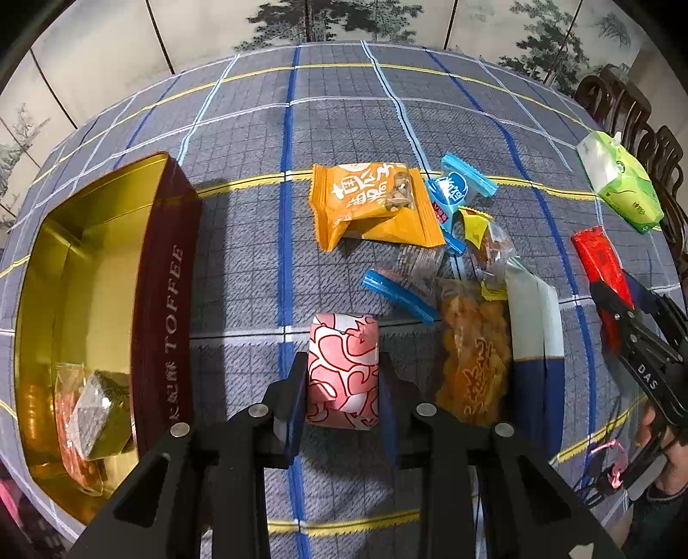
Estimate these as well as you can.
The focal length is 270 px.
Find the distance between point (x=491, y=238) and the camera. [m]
Roughly 0.129 m from the viewpoint.
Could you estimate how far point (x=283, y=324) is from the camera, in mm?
Roughly 138 mm from the viewpoint.
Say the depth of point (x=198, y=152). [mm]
Somewhere near 187 mm.
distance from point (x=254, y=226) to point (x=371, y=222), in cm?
roughly 7.4 cm
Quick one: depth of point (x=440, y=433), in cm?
6.5 cm, roughly.
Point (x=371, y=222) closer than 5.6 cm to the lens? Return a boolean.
false
